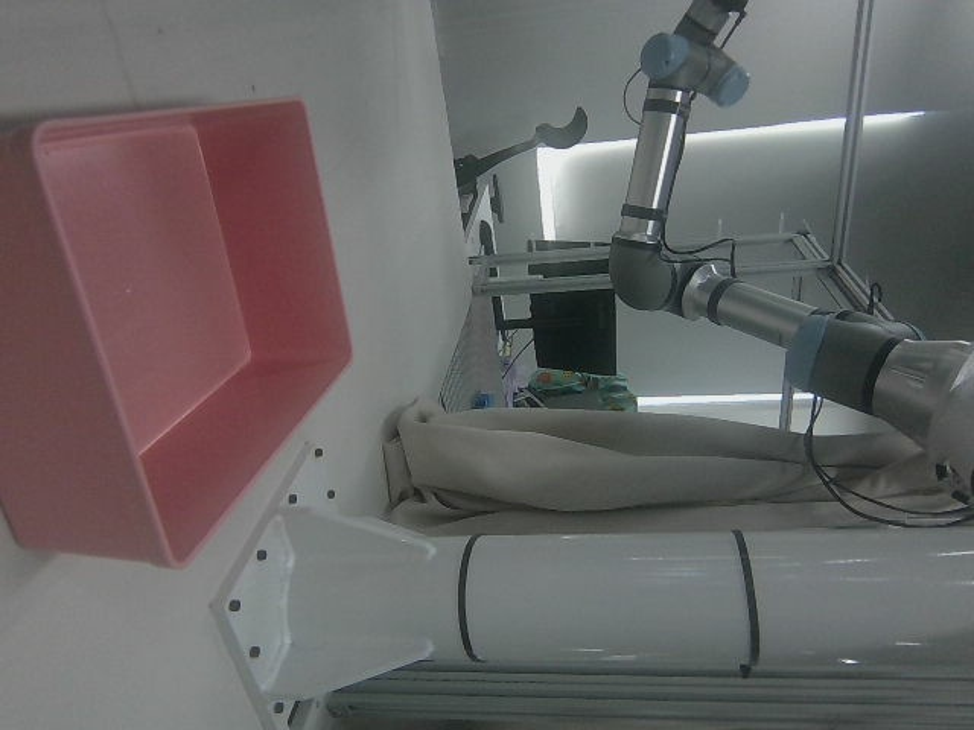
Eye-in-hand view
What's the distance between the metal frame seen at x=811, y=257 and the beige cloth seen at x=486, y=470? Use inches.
50.5
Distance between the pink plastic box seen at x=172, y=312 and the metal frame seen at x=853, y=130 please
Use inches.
58.2
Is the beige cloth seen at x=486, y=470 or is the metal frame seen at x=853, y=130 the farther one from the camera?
metal frame
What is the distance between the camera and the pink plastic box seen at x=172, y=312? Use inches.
22.1
